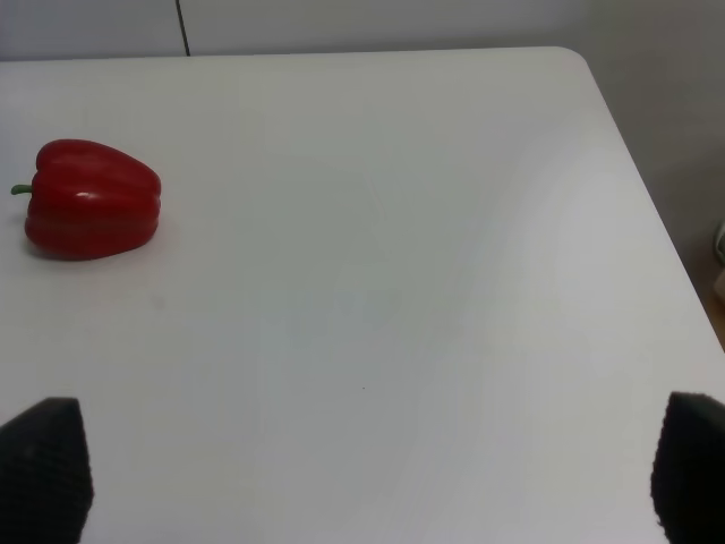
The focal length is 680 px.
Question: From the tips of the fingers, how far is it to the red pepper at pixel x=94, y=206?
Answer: 38.6 centimetres

